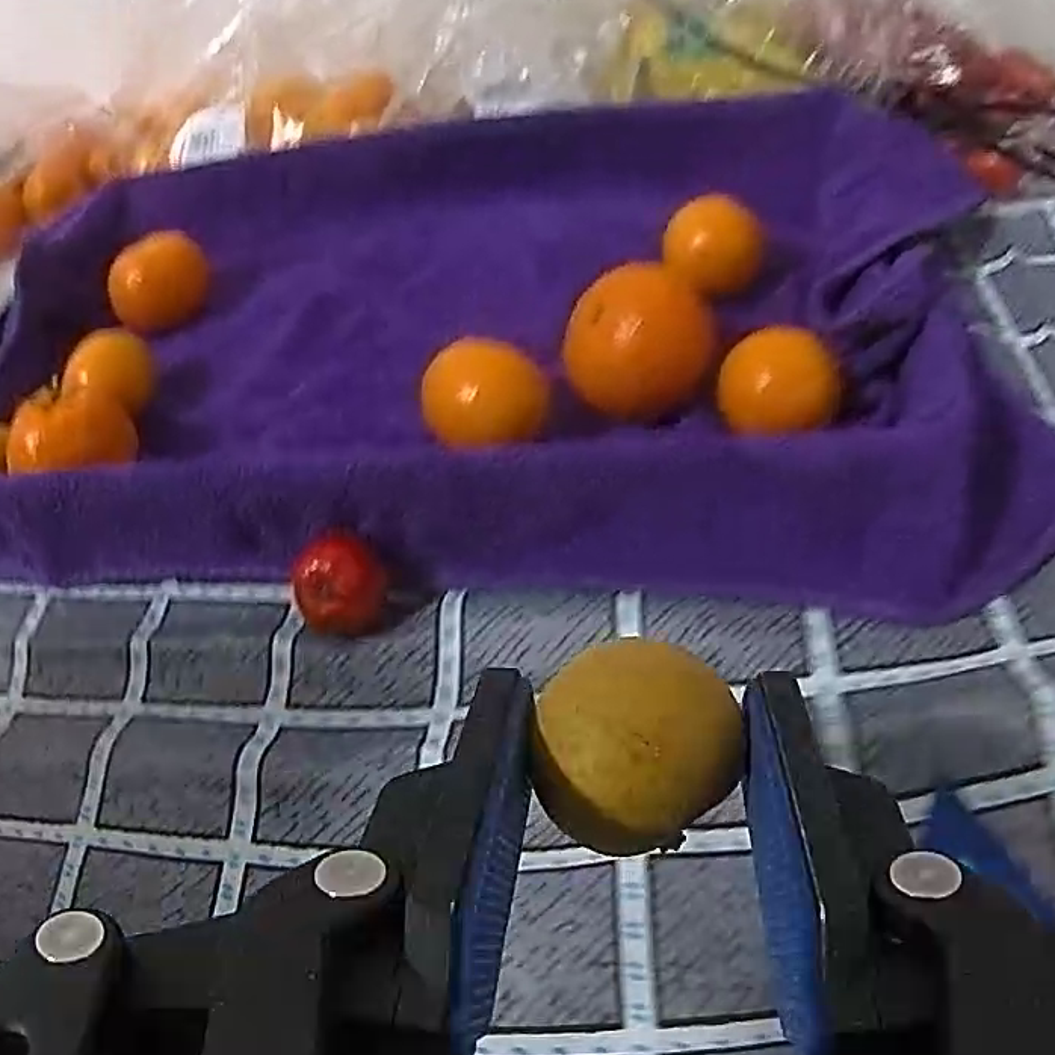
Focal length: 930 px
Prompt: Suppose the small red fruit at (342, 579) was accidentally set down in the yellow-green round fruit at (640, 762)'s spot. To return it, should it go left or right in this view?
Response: left

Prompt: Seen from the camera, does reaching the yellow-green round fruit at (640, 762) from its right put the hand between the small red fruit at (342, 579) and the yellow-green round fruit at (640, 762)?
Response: no

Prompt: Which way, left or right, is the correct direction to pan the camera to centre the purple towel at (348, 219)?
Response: left

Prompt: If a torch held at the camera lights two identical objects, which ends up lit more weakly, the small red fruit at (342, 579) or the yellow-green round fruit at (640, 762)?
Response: the small red fruit

